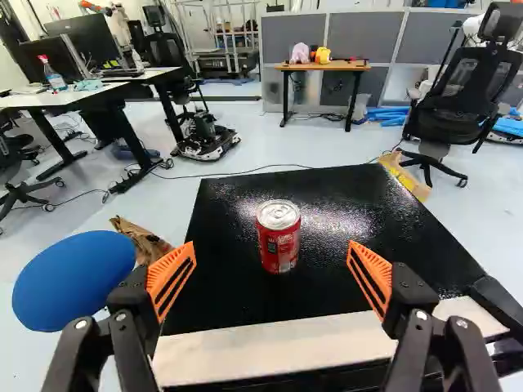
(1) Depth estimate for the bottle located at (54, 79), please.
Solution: approx. 139.6 centimetres
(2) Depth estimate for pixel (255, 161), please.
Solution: approx. 208.5 centimetres
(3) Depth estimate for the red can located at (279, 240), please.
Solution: approx. 24.3 centimetres
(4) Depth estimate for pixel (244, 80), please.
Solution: approx. 468.2 centimetres
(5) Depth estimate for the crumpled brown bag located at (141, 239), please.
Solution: approx. 99.8 centimetres
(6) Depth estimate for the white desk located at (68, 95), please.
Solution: approx. 128.9 centimetres
